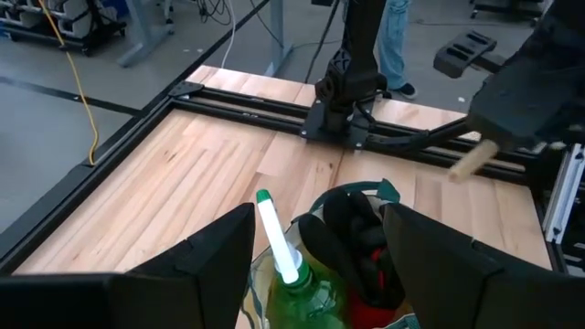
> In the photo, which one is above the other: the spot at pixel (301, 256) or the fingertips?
The fingertips.
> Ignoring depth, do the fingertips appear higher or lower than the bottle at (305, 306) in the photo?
Higher.
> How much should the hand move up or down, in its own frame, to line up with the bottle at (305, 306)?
17.2 cm down.
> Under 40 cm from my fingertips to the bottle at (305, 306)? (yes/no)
Yes.
